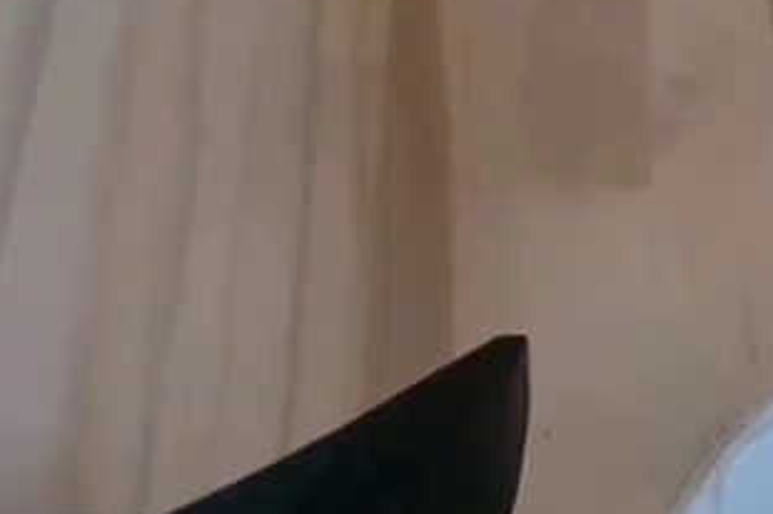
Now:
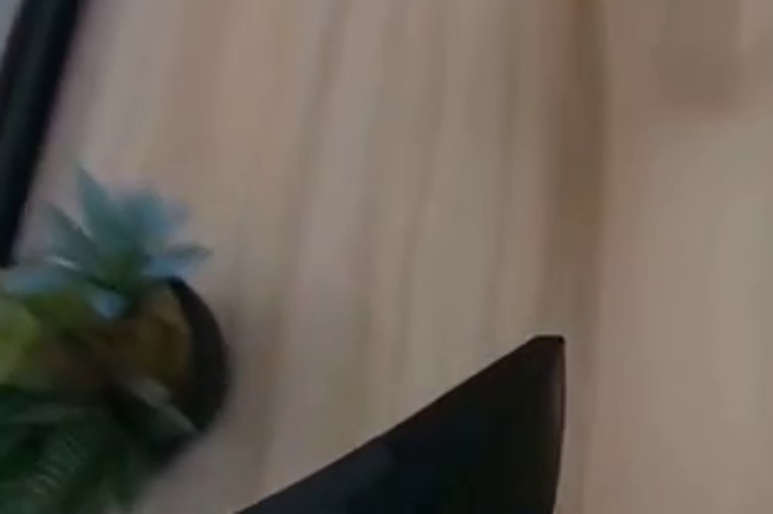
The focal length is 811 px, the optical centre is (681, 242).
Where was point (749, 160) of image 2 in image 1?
[667, 248]
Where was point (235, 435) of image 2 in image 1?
out of view
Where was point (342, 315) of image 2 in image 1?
out of view
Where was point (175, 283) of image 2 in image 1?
out of view
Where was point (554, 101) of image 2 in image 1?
[370, 167]
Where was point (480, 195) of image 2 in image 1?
[254, 324]
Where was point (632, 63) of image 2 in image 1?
[488, 104]
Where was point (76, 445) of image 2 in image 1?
out of view
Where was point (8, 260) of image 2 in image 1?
out of view
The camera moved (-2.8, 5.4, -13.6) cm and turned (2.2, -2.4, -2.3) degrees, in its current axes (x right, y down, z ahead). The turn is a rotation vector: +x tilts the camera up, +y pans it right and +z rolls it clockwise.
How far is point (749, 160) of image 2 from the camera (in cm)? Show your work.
Match in image 1: (667, 248)
Lens distortion: small
Corrected for the turn = (667, 248) rotated by (-2.2, 2.4, 2.3) degrees = (700, 279)
Shift in y = 279 - 160 = 119 px
Pixels from centre = 279 - 242 = 37 px
Depth = (focal length * move down - pixels from centre * move ahead) / shift = (811 * 5.4 - 37 * (-13.6)) / 119 = (4379.4 - (-503.2)) / 119 = 4882.6 / 119 = 41.0 cm
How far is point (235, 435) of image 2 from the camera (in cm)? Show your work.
Match in image 1: out of view, so can't triangulate
Depth: about 35.8 cm
